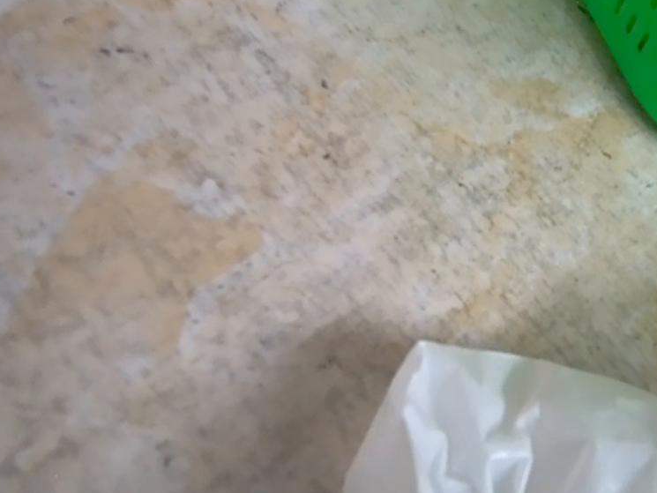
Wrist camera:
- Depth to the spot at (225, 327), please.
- 11.7 cm
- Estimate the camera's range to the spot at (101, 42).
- 14.1 cm
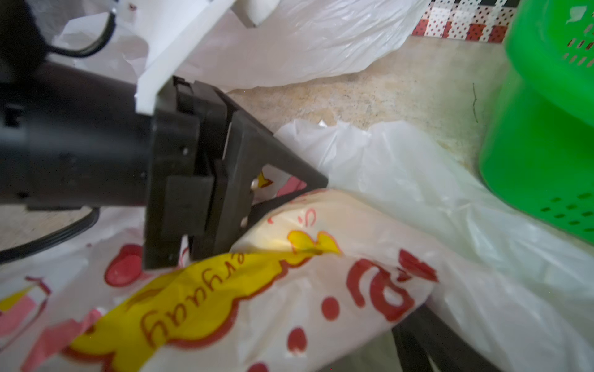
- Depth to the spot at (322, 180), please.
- 13.6 cm
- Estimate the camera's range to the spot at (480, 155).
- 17.4 cm
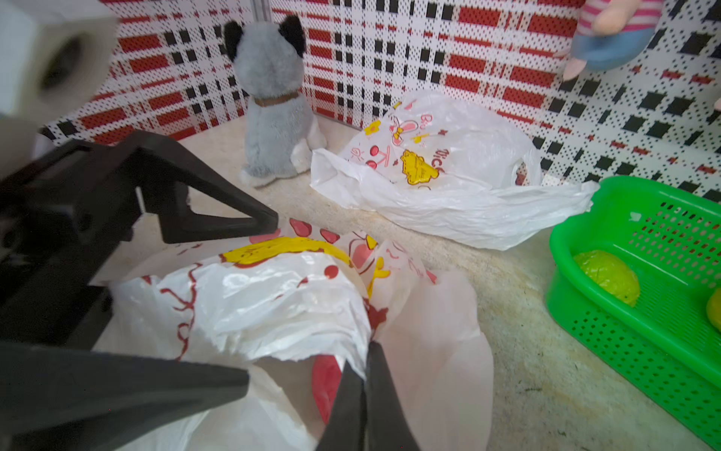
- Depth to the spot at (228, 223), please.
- 16.7 cm
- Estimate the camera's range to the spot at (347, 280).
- 9.8 cm
